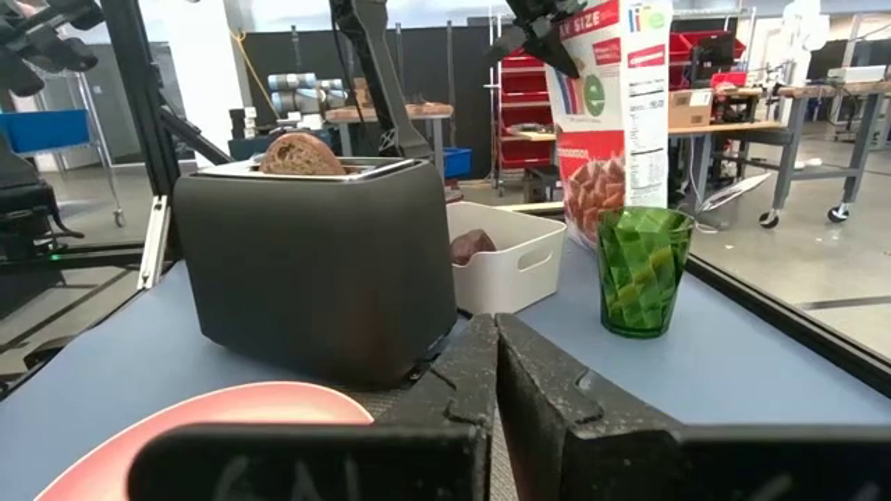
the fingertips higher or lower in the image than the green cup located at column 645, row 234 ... Lower.
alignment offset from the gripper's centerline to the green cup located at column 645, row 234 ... Right by 0.161 metres, then down by 0.066 metres.
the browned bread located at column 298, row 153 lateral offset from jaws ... Left by 0.130 metres.
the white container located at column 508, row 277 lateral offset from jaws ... Right by 0.051 metres.
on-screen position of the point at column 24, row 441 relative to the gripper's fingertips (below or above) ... Below.
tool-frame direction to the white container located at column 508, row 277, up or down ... Down.
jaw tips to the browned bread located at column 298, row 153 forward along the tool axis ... 0.264 metres.
